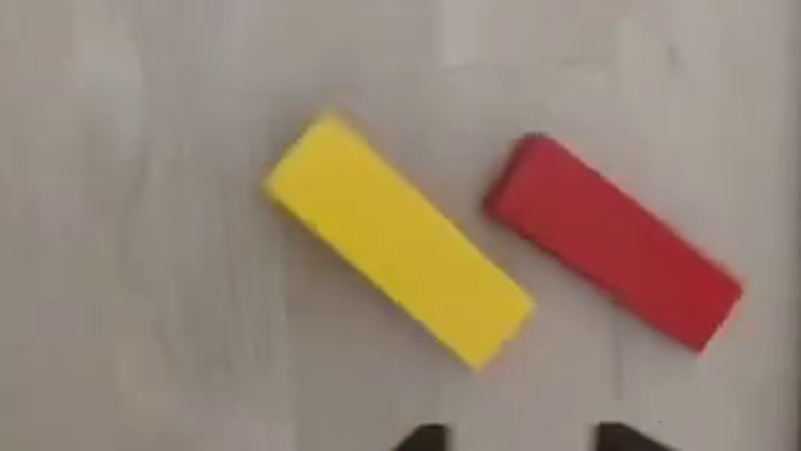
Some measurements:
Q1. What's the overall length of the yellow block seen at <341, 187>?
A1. Approximately 2.9 in.

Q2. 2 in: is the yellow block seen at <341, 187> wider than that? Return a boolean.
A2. False

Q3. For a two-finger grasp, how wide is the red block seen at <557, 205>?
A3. Approximately 1.0 in.

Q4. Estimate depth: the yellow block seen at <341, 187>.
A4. Approximately 8.0 in.

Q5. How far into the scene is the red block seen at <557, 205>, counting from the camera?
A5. Approximately 8.7 in.

